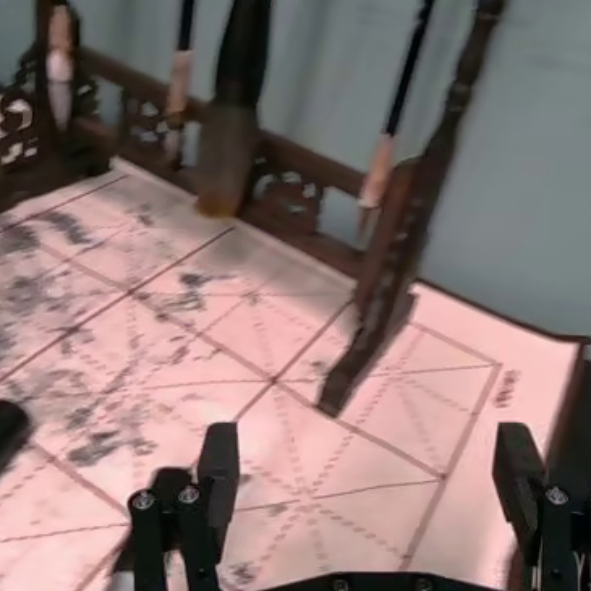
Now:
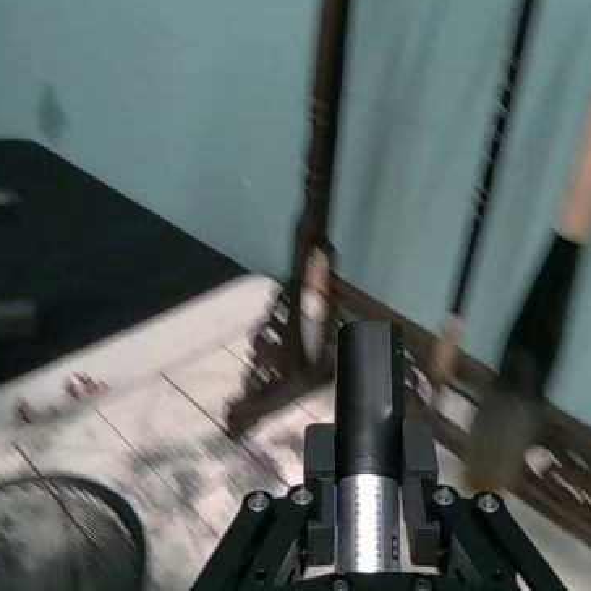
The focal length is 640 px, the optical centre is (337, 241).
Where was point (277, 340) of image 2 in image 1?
[25, 109]
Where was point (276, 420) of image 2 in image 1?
[33, 200]
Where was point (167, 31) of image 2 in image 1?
out of view
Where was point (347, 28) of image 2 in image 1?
out of view
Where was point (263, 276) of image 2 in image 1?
hidden
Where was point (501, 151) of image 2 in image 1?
out of view
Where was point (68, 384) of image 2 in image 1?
out of view
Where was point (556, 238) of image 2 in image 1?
out of view
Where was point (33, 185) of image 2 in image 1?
out of view
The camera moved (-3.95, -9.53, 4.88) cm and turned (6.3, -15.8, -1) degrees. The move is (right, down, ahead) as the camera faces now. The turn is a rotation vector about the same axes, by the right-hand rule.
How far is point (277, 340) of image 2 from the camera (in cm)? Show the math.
Match in image 1: (25, 109)
Lens distortion: small
Corrected for the turn = (25, 109) rotated by (-6.3, 15.8, 1) degrees = (227, 186)
Parallax in y = 186 - 340 = -154 px
Pixels from centre = 186 - 241 = -55 px
Depth = (focal length * move down - pixels from centre * move ahead) / parallax = (640 * (-9.53) - (-55) * 4.88) / (-154) = (-6099.2 - (-268.4)) / (-154) = -5830.8 / (-154) = 37.9 cm
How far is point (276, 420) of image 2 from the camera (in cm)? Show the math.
Match in image 1: (33, 200)
Lens distortion: small
Corrected for the turn = (33, 200) rotated by (-6.3, 15.8, 1) degrees = (229, 268)
Parallax in y = 268 - 420 = -152 px
Pixels from centre = 268 - 241 = 27 px
Depth = (focal length * move down - pixels from centre * move ahead) / parallax = (640 * (-9.53) - 27 * 4.88) / (-152) = (-6099.2 - 131.76) / (-152) = -6230.96 / (-152) = 41.0 cm
